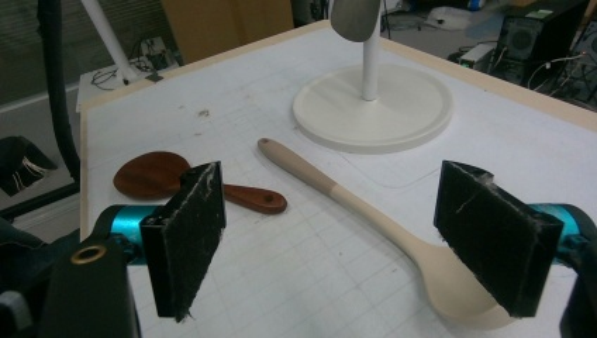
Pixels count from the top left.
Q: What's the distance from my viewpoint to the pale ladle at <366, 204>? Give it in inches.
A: About 10.7 inches from the camera.
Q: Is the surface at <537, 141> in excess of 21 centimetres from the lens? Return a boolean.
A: true
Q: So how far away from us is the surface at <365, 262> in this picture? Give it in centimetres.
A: The camera is 24.8 centimetres from the surface at <365, 262>.
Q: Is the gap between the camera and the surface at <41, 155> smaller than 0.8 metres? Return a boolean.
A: false
